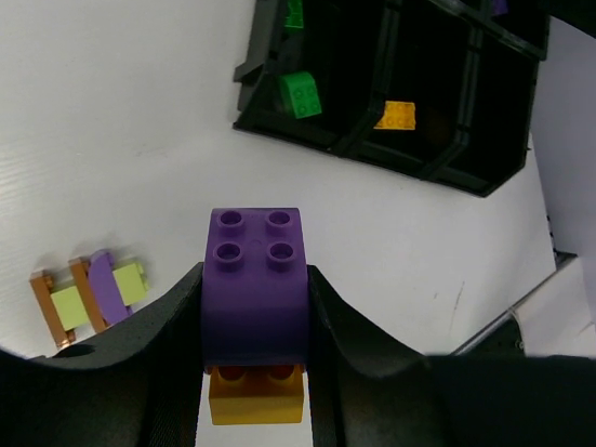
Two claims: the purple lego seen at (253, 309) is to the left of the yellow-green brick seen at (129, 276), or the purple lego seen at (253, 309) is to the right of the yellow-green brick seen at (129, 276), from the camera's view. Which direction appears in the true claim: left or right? right
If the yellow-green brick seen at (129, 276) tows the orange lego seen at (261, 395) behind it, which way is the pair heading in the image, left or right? left
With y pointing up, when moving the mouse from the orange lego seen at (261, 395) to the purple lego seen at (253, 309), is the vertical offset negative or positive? positive
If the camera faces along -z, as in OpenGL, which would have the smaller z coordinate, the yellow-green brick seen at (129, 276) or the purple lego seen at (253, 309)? the yellow-green brick
